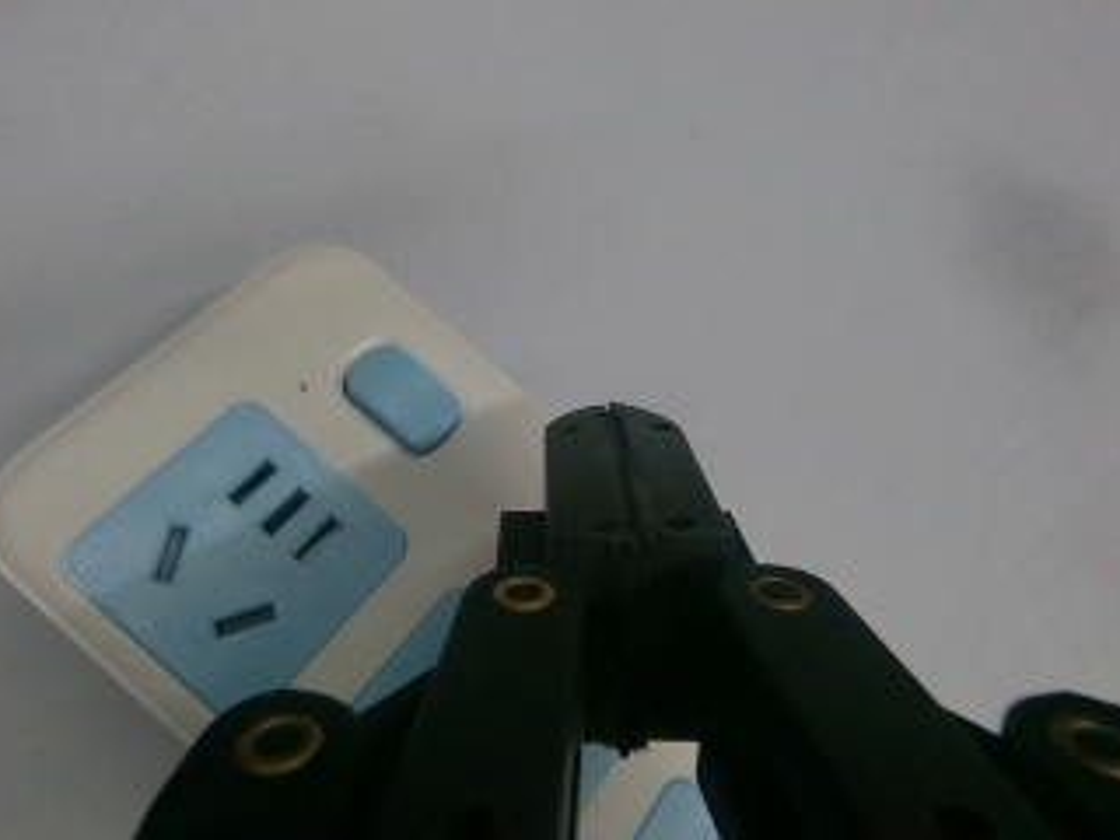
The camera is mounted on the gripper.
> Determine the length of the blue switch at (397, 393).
19 mm
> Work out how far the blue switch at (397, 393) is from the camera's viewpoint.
120 mm
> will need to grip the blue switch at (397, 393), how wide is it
12 mm
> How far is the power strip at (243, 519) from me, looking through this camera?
107 mm
